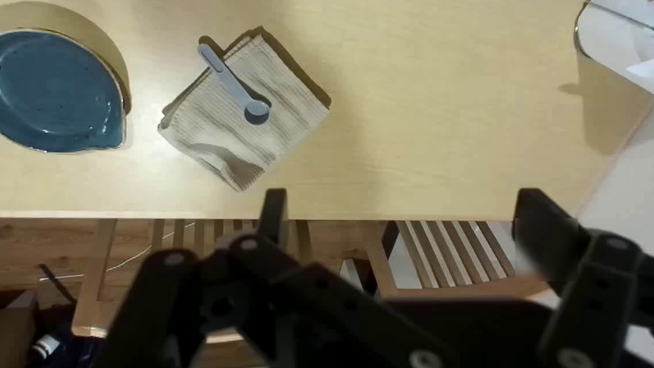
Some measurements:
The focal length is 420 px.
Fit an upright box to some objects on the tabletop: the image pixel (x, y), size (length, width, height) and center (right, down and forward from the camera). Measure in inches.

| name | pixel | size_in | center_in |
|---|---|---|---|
| beige folded cloth | [205, 123] | [8.3, 7.2, 1.4] | [-5.1, -4.0, 25.9] |

